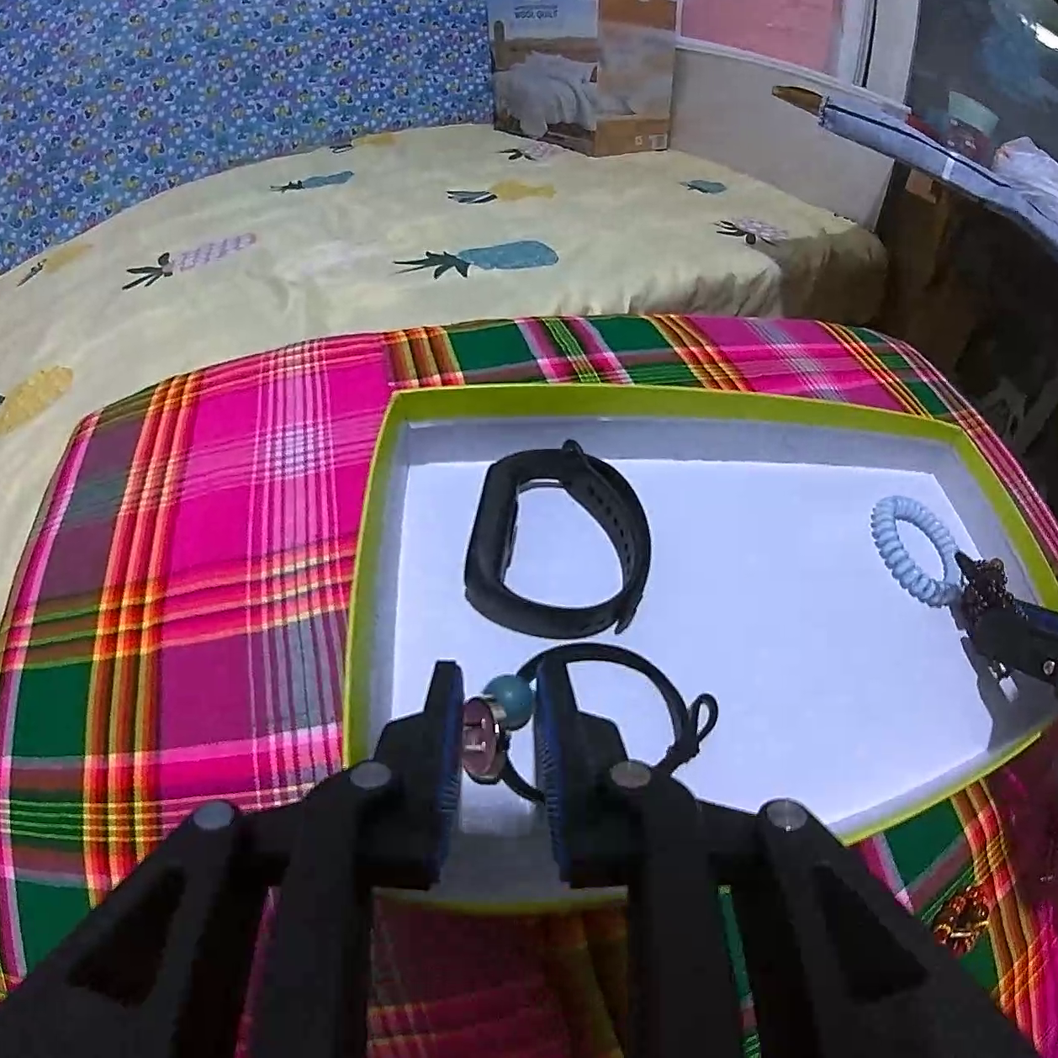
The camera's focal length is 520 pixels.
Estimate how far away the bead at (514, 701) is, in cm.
13.5
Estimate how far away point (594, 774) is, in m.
0.075
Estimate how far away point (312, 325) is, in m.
0.390
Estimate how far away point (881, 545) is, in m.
0.167
